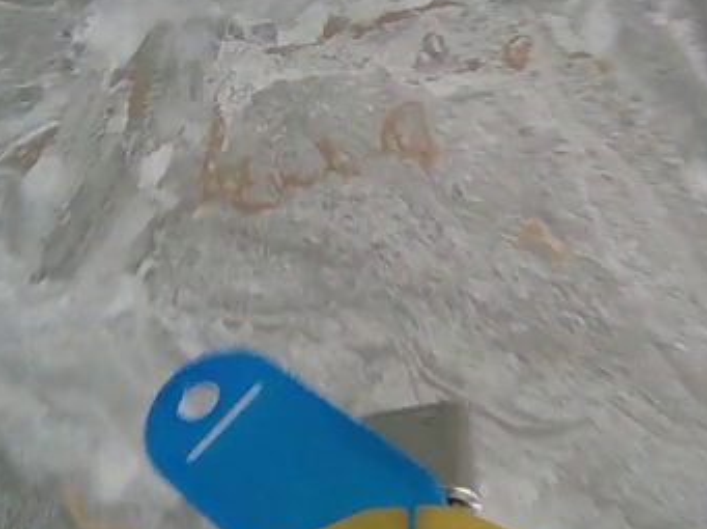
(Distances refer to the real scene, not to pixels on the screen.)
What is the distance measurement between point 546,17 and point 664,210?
0.059m

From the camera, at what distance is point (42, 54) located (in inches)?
7.53

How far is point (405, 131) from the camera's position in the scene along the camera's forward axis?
7.89 inches

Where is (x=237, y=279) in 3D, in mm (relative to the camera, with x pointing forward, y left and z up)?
(201, 28, -4)

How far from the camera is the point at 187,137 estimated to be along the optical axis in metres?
0.196

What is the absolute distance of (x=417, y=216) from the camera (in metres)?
0.203

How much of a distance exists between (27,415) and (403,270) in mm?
98

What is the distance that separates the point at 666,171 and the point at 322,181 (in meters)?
0.089

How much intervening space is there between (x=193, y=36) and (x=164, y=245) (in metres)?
0.050

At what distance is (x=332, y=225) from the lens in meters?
0.202

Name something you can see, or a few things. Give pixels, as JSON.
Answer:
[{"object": "blue tag", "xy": [272, 449]}]

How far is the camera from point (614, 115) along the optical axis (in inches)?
8.05

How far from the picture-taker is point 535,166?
0.670 ft

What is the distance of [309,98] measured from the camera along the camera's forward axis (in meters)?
0.198

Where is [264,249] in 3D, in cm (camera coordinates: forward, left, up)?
(20.1, 2.2, 0.4)
